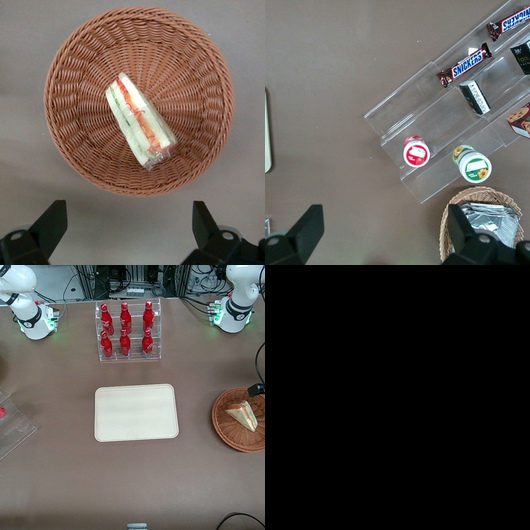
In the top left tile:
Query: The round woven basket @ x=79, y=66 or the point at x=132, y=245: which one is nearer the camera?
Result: The round woven basket @ x=79, y=66.
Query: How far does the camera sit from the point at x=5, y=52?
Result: About 15 inches.
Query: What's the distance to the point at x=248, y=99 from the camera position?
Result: About 14 inches.
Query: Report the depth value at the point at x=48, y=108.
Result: About 14 inches.
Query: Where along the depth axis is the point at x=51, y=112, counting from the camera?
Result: About 13 inches.
